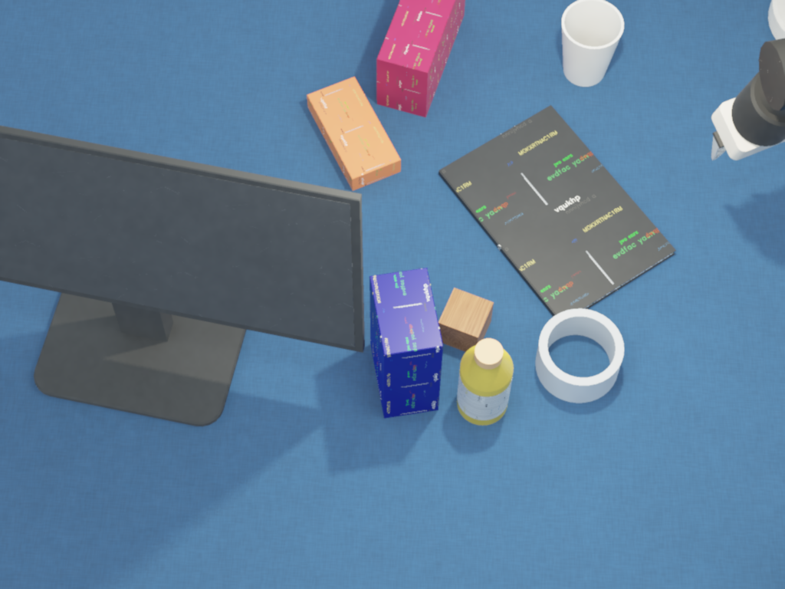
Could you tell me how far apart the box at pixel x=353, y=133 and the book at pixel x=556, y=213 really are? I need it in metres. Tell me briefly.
roughly 0.26 metres
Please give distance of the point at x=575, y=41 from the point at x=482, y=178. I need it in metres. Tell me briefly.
roughly 0.22 metres
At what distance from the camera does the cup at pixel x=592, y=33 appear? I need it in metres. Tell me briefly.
The depth is 2.04 metres.
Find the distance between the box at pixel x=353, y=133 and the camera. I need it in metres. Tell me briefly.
Around 1.99 metres.
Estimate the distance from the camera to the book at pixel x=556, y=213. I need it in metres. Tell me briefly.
Approximately 1.96 metres.
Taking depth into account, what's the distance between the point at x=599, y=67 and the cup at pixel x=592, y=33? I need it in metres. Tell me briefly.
They're about 0.06 metres apart.
